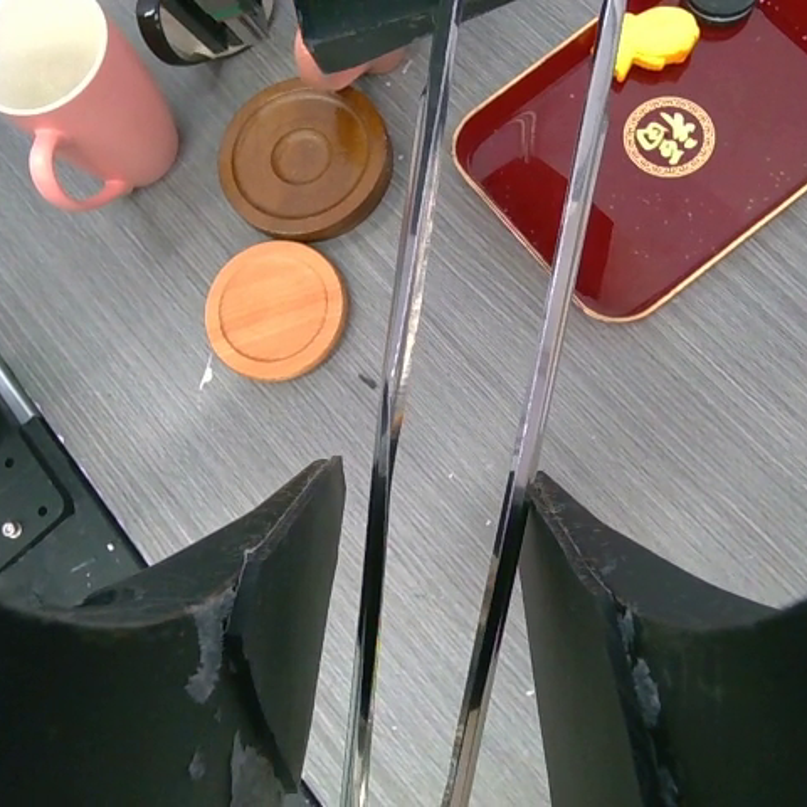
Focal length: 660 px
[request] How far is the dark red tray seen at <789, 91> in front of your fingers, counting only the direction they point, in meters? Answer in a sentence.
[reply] In the gripper's forward direction, the gap from the tips to the dark red tray seen at <789, 91> measures 0.326 m.
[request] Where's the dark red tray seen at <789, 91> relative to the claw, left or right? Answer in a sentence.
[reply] The lateral correction needed for the dark red tray seen at <789, 91> is to the right.
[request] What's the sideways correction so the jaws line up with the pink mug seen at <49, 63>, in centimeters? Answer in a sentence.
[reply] Lining my fingers up with the pink mug seen at <49, 63> takes a sideways move of 23.4 cm left.
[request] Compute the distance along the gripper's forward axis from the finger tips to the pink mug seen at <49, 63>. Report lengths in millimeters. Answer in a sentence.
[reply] The approach depth from the fingertips to the pink mug seen at <49, 63> is about 327 mm.
